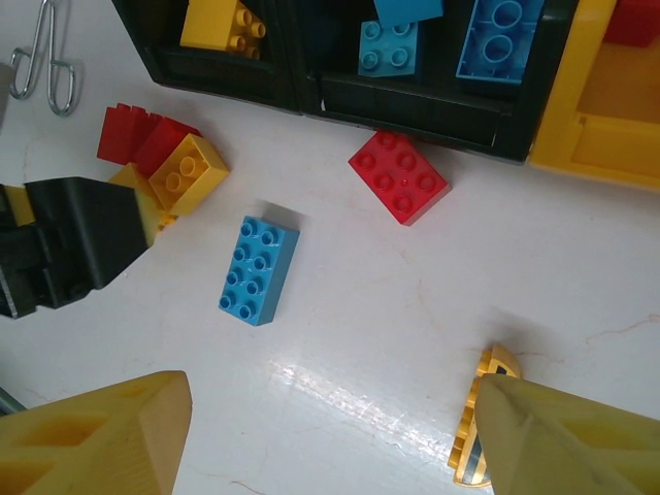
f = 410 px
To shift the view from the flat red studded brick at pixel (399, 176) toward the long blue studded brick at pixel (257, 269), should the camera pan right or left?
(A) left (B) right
(A) left
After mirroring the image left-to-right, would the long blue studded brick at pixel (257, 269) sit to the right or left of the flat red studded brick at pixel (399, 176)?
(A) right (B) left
(A) right
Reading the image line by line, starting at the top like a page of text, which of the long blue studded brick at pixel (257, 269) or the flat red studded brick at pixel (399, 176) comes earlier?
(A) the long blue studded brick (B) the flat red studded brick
(B) the flat red studded brick
